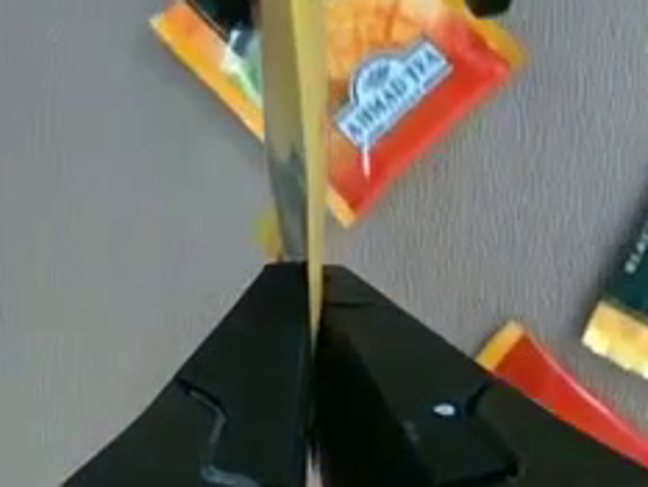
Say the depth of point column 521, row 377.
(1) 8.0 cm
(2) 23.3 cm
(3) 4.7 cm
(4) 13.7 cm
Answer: (2)
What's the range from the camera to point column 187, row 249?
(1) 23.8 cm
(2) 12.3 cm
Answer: (1)
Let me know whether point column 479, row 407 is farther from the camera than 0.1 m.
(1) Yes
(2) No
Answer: (2)
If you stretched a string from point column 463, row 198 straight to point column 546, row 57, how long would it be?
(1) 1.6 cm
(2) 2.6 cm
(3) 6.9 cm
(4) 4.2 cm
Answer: (4)
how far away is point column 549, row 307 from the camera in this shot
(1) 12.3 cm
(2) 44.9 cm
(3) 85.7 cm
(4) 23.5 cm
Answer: (4)
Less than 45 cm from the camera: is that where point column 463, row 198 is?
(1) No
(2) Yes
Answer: (2)
